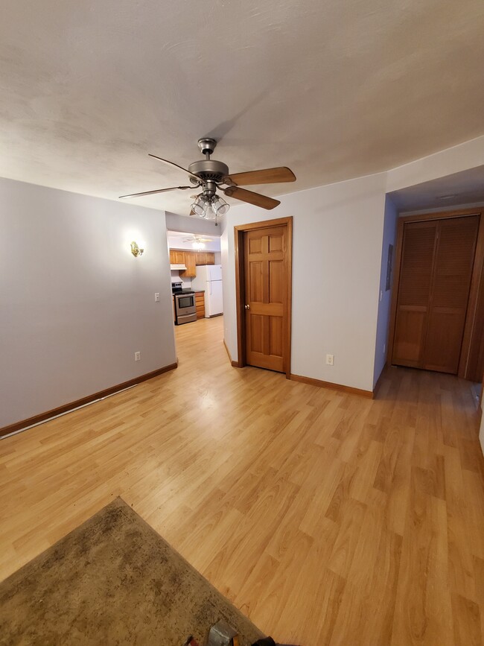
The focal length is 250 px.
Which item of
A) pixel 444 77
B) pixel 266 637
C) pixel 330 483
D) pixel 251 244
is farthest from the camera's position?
pixel 251 244

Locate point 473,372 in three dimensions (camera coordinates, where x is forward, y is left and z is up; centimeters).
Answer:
(320, -298, -63)

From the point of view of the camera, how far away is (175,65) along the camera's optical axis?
1.10 m

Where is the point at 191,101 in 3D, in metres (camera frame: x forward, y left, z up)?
(1.33, 0.27, 1.18)

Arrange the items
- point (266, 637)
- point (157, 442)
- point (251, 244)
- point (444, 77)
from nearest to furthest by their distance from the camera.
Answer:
point (266, 637)
point (444, 77)
point (157, 442)
point (251, 244)

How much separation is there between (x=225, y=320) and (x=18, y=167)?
3284 millimetres

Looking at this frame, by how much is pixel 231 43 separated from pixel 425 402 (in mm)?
3379

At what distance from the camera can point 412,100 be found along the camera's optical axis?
1.36 meters

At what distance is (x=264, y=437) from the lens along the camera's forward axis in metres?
2.29

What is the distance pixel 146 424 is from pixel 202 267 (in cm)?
586

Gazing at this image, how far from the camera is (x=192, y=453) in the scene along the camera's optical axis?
211 cm

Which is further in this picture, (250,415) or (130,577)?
(250,415)

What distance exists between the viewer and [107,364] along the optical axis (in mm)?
3137

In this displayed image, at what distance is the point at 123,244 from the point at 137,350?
1.42 metres

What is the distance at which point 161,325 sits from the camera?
147 inches

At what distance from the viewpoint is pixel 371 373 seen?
2.80 meters

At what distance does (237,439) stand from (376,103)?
256 cm

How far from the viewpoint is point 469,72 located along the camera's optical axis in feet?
3.89

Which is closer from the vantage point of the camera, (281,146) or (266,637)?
(266,637)

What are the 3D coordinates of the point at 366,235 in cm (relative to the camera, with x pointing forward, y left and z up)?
(262, -131, 93)

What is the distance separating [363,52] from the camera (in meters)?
1.06

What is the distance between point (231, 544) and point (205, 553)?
0.15 m

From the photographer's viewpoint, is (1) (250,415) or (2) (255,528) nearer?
(2) (255,528)
